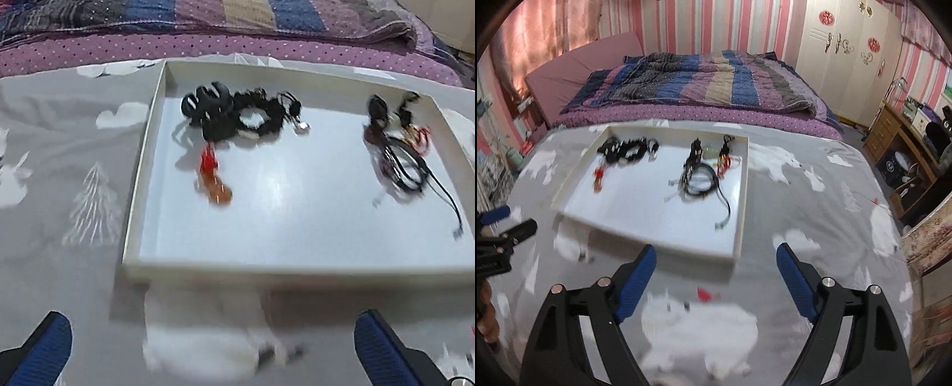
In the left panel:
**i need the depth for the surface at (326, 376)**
8.1 inches

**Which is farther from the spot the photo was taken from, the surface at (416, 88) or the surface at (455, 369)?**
The surface at (416, 88)

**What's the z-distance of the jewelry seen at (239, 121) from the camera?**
12.9 inches

